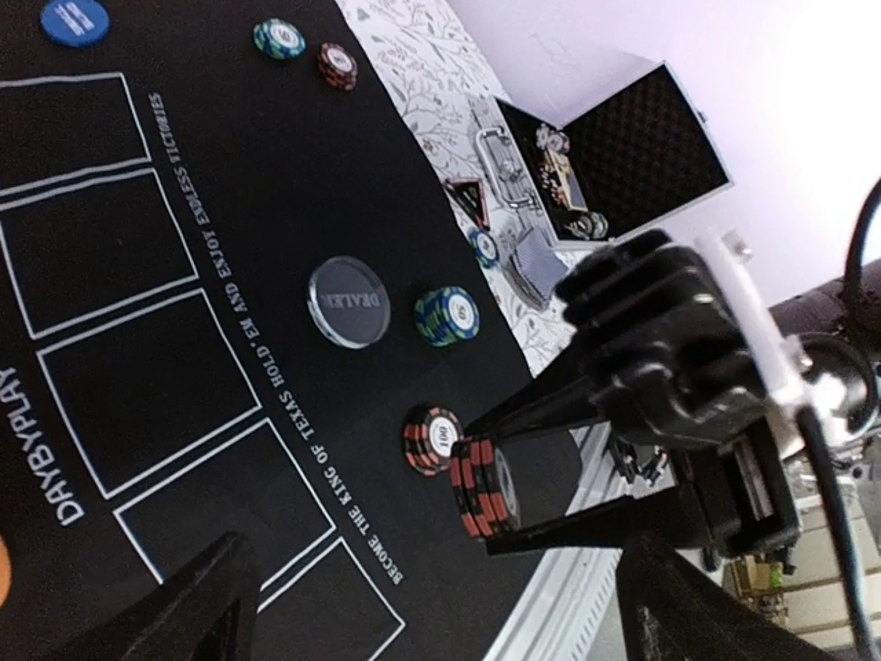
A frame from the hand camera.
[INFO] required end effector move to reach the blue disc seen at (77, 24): Left by 0.228m / up by 0.176m / forward by 0.193m
